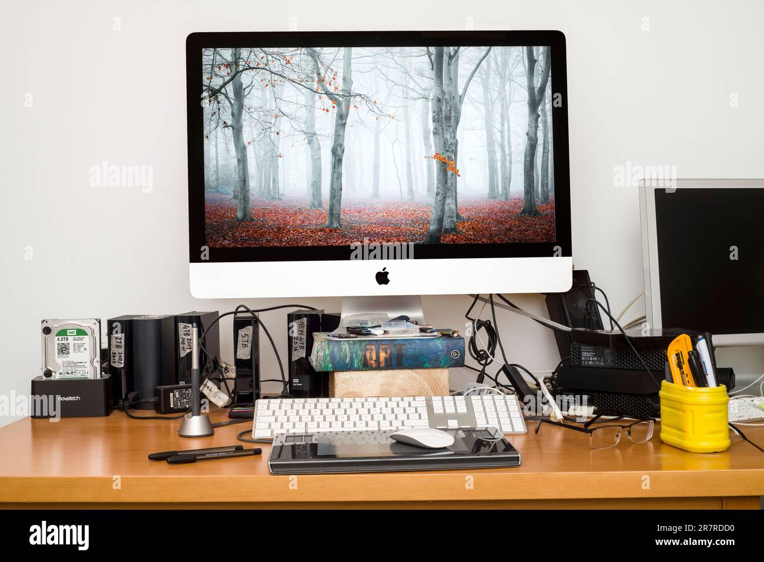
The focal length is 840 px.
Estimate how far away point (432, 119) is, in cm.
152.0
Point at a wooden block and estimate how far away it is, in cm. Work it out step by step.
Pixel: (389, 382)
Opposite edges: (329, 385), (447, 381)
Size in pixels = √((447 - 329)² + (385 - 381)²) = 118 px
True size ≈ 19.8 cm
Distance from the camera = focal length · true size / size in pixels = 840 · 19.8 / 118 = 140.9 cm
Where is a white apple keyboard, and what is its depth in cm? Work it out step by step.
Pixel: (385, 414)
Opposite edges: (254, 417), (520, 412)
Size in pixels = √((520 - 254)² + (417 - 412)²) = 266 px
True size ≈ 41.0 cm
Distance from the camera = focal length · true size / size in pixels = 840 · 41.0 / 266 = 129.5 cm
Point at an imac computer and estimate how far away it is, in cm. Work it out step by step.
Pixel: (379, 163)
Opposite edges: (190, 166), (565, 163)
Size in pixels = √((565 - 190)² + (166 - 163)²) = 375 px
True size ≈ 67.9 cm
Distance from the camera = focal length · true size / size in pixels = 840 · 67.9 / 375 = 152.1 cm
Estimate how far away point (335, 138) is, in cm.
151.8
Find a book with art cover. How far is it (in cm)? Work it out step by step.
Pixel: (385, 353)
Opposite edges: (312, 353), (463, 353)
Size in pixels = 463 - 312 = 151 px
True size ≈ 25.3 cm
Distance from the camera = focal length · true size / size in pixels = 840 · 25.3 / 151 = 140.7 cm
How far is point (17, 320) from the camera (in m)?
1.715
